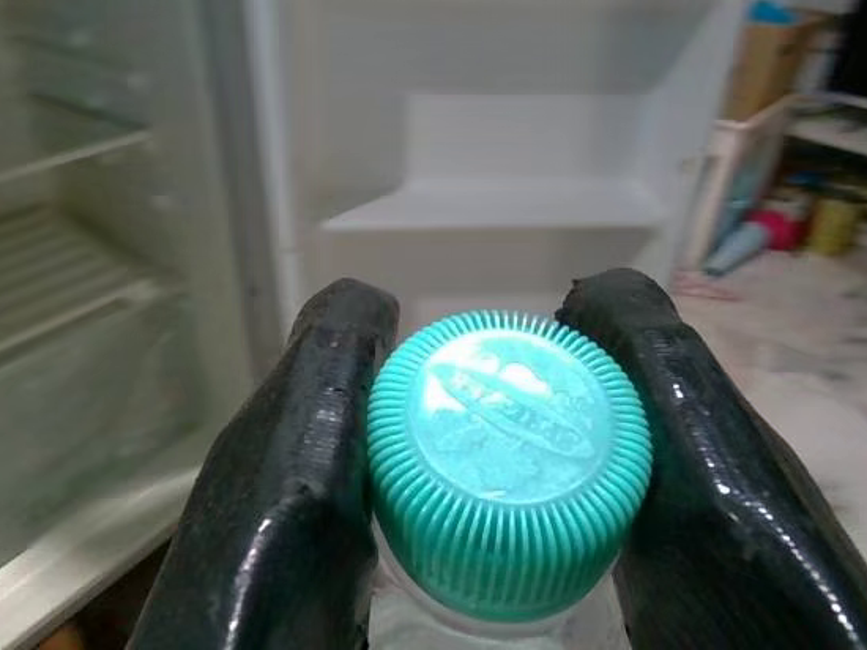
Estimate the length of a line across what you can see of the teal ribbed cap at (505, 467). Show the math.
Real size ≈ 3.0 cm
Edges: (371, 467), (650, 467)
Size in pixels = 650 - 371 = 279 px
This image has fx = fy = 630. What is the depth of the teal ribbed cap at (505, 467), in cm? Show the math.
Distance from the camera = focal length · real size / size in pixels = 630 · 3.0 / 279 = 6.8 cm
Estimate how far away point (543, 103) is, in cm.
56.5
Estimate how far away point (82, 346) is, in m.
0.662
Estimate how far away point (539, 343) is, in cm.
7.5
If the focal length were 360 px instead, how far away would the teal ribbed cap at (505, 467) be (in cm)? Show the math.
Distance from the camera = focal length · real size / size in pixels = 360 · 3.0 / 279 = 3.9 cm
